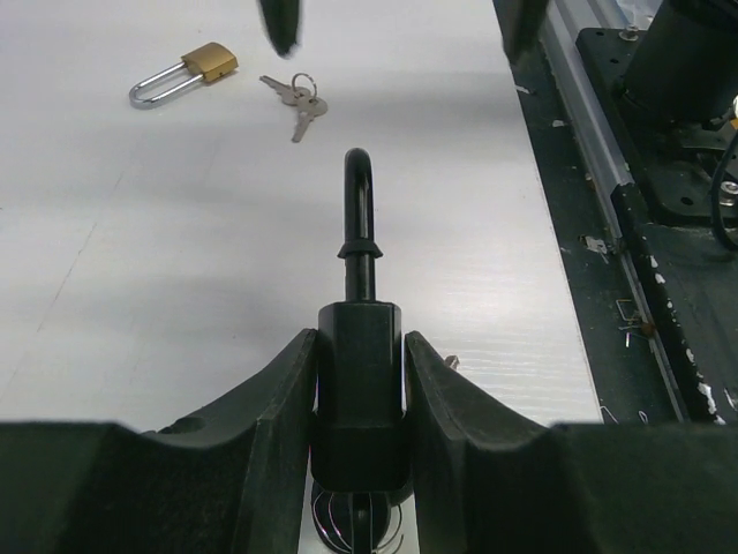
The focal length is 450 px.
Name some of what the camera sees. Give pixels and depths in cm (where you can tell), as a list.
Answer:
- wire ring (358, 522)
- black padlock (359, 369): 11.7 cm
- brass padlock (190, 70): 30.7 cm

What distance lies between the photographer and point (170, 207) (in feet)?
0.779

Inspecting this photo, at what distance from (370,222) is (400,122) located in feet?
0.539

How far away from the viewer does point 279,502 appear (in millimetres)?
88

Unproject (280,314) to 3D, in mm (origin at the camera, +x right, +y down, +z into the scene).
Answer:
(-41, 14, 201)

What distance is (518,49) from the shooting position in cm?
9.8

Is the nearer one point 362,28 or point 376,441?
point 376,441

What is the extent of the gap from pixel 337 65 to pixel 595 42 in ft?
0.631

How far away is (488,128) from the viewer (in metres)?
0.285

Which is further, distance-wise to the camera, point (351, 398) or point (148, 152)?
point (148, 152)

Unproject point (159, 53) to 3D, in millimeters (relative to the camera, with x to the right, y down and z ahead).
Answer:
(-156, -169, 327)

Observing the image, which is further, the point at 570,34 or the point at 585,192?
the point at 570,34

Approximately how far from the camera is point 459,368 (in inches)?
7.40

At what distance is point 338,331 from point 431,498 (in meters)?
0.048

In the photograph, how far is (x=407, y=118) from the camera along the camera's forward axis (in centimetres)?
28.8

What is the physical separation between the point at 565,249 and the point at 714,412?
10.5 centimetres

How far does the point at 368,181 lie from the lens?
146 mm

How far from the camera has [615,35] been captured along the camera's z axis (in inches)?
13.24
